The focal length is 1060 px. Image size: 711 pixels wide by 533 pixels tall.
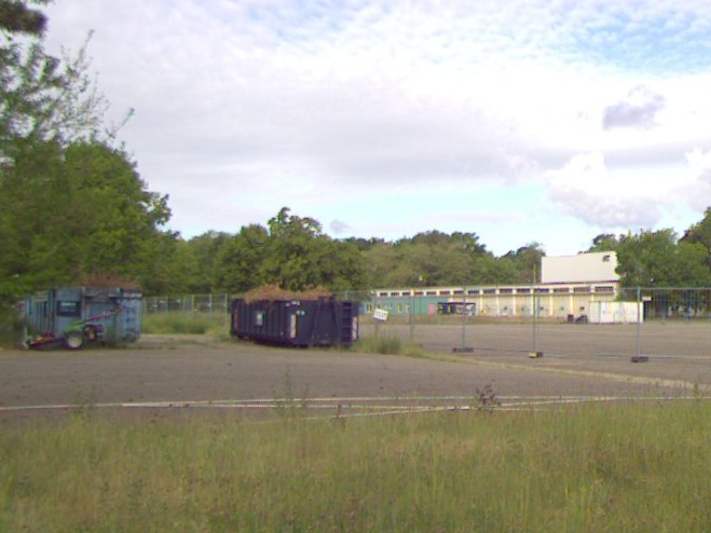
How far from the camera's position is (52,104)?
33.1 m

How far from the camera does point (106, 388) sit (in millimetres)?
14668

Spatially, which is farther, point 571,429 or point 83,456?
point 571,429

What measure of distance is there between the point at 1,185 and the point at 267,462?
2250 cm

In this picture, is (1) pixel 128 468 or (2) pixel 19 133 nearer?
(1) pixel 128 468

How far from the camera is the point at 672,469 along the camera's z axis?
7.71 m

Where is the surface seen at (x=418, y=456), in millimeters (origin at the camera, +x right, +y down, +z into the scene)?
(482, 1368, 7945)

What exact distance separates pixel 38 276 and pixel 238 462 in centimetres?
2345

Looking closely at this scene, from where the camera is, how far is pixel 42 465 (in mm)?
7884

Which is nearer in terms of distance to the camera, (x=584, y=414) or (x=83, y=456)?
(x=83, y=456)

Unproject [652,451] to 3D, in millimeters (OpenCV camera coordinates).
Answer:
(2306, 1389, 8005)

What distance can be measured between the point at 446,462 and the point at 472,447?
1.46 feet

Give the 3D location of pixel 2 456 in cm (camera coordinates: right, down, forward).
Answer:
(-252, 134, 819)

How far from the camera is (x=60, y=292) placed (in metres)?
32.7

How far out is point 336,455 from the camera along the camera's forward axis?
799 cm

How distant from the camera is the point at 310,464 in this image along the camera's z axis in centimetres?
761

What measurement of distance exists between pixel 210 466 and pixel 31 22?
7.61 metres

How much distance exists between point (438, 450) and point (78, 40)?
85.6 feet

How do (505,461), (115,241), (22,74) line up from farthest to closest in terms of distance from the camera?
(115,241)
(22,74)
(505,461)

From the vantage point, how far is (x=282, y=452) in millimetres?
8003

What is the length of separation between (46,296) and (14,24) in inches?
816

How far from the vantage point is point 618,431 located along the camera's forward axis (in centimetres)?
825

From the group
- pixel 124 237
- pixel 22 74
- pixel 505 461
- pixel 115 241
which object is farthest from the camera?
pixel 124 237
